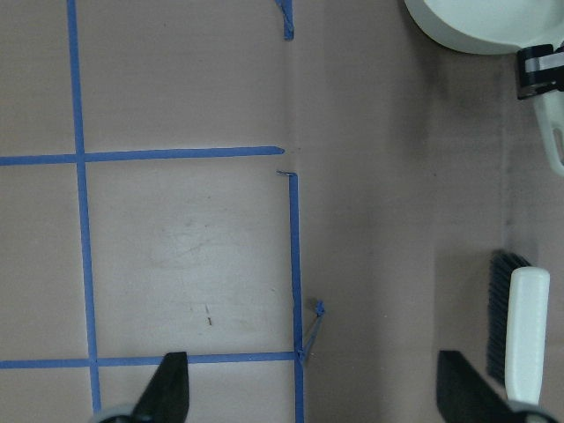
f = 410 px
How far is pixel column 203, row 224 from me, looking through this camera?
Options: 467 millimetres | 291 millimetres
467 millimetres
Report the point-to-point distance between pixel column 203, row 224 and pixel column 226, row 296.
Options: 60 millimetres | 88 millimetres | 41 millimetres
88 millimetres
Is pixel column 226, row 296 nearer than 1100 millimetres to the camera or not?
Options: Yes | No
Yes
Where along the depth axis is pixel column 350, row 149, counting from the camera?
Options: 878 millimetres | 462 millimetres | 1668 millimetres
462 millimetres
For this image, determine the depth of pixel column 57, row 97.
Options: 273 millimetres | 458 millimetres | 163 millimetres
458 millimetres
